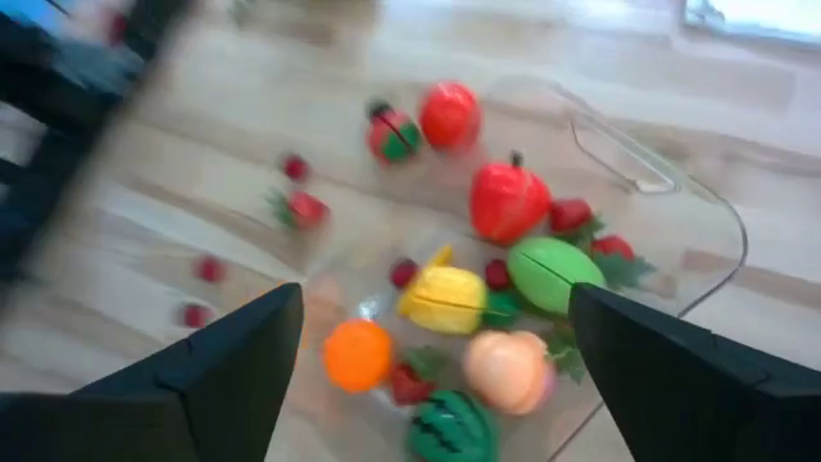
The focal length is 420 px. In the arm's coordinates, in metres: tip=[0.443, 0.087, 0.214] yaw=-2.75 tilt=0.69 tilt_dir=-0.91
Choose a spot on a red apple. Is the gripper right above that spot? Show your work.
Red apple: at (508, 193)
Going straight down, the gripper lands at: (482, 337)
Gap right in the picture ≈ 0.023 m
Gap up in the picture ≈ 0.099 m
Picture right, in the arm's axes = (cos(yaw), sin(yaw)) = (cos(-2.75), sin(-2.75)) = (-0.924, -0.382)
Picture up, in the arm's axes = (-sin(yaw), cos(yaw)) = (0.382, -0.924)
Move = gap right × picture right + gap up × picture up = 0.023 × (-0.924, -0.382) + 0.099 × (0.382, -0.924) = (0.017, -0.100) m
New position = tip + move = (0.443, 0.087) + (0.017, -0.100) = (0.460, -0.013) m
Length of the move = √(0.017² + (-0.100)²) = 0.101 m
Lined up (within 0.02 m)? 0.101 ≥ 0.02, so no
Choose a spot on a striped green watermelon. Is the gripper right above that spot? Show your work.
Striped green watermelon: at (452, 435)
Going straight down, the gripper lands at: (482, 337)
Gap right in the picture ≈ -0.020 m
Gap up in the picture ≈ -0.058 m
Picture right, in the arm's axes = (cos(yaw), sin(yaw)) = (cos(-2.75), sin(-2.75)) = (-0.924, -0.382)
Picture up, in the arm's axes = (-sin(yaw), cos(yaw)) = (0.382, -0.924)
Move = gap right × picture right + gap up × picture up = -0.020 × (-0.924, -0.382) + (-0.058) × (0.382, -0.924) = (-0.004, 0.061) m
New position = tip + move = (0.443, 0.087) + (-0.004, 0.061) = (0.439, 0.148) m
Length of the move = √((-0.004)² + 0.061²) = 0.061 m
Lined up (within 0.02 m)? 0.061 ≥ 0.02, so no
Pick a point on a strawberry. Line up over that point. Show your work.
Strawberry: at (611, 244)
Going straight down, the gripper lands at: (482, 337)
Gap right in the picture ≈ 0.092 m
Gap up in the picture ≈ 0.063 m
Picture right, in the arm's axes = (cos(yaw), sin(yaw)) = (cos(-2.75), sin(-2.75)) = (-0.924, -0.382)
Picture up, in the arm's axes = (-sin(yaw), cos(yaw)) = (0.382, -0.924)
Move = gap right × picture right + gap up × picture up = 0.092 × (-0.924, -0.382) + 0.063 × (0.382, -0.924) = (-0.061, -0.093) m
New position = tip + move = (0.443, 0.087) + (-0.061, -0.093) = (0.382, -0.006) m
Length of the move = √((-0.061)² + (-0.093)²) = 0.111 m
Lined up before moving (within 0.02 m)? 0.111 ≥ 0.02, so no
